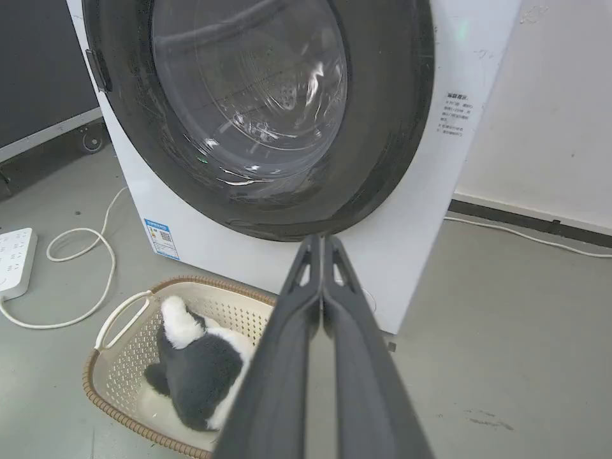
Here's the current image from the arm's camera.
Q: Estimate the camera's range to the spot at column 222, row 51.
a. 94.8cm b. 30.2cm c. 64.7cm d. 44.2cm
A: d.
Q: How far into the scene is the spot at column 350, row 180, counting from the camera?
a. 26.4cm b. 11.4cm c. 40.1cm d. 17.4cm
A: c.
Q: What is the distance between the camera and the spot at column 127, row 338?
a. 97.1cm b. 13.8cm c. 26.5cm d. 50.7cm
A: d.
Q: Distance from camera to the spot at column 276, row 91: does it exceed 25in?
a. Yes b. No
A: b.
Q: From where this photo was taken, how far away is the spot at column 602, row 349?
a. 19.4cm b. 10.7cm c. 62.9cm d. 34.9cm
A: c.
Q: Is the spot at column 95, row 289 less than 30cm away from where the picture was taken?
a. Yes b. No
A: b.
